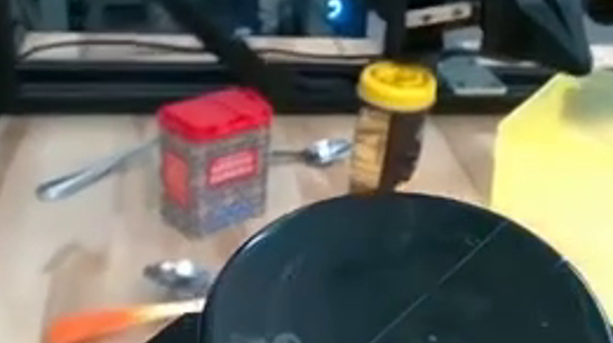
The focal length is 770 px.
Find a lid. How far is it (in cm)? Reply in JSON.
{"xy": [217, 113], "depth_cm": 49.0}
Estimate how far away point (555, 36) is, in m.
0.458
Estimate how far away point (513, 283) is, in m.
0.088
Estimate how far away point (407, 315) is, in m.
0.084
